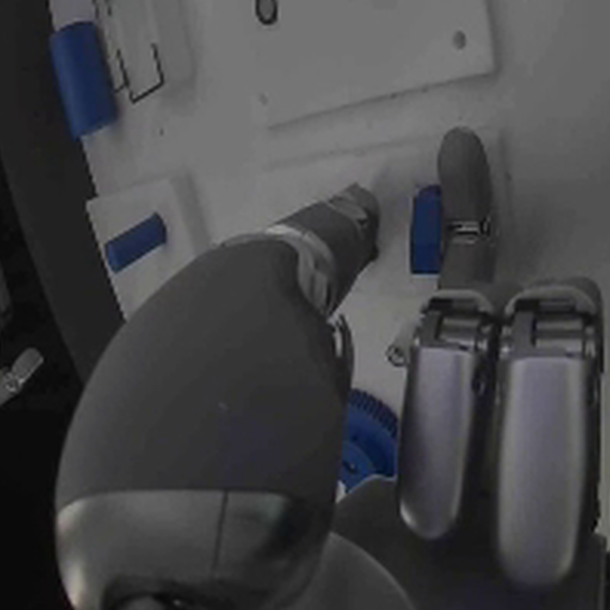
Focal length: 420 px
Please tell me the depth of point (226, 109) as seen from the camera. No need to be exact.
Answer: Around 20 centimeters.
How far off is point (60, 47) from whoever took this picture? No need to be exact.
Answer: Close to 23 centimeters.
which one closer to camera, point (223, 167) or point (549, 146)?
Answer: Point (549, 146) is the nearer one.
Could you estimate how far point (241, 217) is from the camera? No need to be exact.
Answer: Somewhere near 23 centimeters.
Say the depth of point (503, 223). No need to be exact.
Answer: It's 13 centimeters away.
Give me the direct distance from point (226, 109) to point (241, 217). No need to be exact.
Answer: It's about 5 centimeters.
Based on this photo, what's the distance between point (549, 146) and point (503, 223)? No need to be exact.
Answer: Straight line: 3 centimeters.
